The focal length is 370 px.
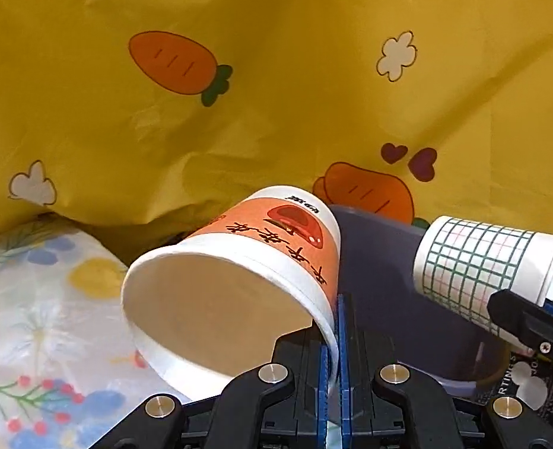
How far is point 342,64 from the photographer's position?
1.551ft

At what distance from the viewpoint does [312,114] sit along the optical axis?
1.721ft

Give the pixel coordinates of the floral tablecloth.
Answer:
[12, 330]

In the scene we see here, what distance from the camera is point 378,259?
0.42 metres

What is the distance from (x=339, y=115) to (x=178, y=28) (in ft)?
0.85

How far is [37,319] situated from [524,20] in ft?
2.00

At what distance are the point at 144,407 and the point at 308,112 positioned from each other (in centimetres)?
51.0

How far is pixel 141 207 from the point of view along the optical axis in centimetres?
49.8

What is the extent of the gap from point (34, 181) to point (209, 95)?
284 mm

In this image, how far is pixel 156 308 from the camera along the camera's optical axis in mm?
129

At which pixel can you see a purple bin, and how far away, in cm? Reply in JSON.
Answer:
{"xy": [386, 300], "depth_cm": 42.3}

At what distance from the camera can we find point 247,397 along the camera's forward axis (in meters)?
0.07

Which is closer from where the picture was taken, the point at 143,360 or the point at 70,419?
the point at 70,419

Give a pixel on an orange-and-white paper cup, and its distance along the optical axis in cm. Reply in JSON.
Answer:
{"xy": [232, 288], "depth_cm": 14.3}

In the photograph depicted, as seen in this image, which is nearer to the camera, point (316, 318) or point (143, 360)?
point (316, 318)

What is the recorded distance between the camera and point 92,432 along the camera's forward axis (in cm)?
20.8

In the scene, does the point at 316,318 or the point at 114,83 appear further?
the point at 114,83

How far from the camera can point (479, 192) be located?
1.395 ft

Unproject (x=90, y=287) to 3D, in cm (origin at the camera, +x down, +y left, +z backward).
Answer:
(6.3, 19.1, -33.0)

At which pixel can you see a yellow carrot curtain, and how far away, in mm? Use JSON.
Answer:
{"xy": [339, 45], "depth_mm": 467}

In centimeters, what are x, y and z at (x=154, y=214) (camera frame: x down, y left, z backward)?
(-1.4, 18.2, -51.6)
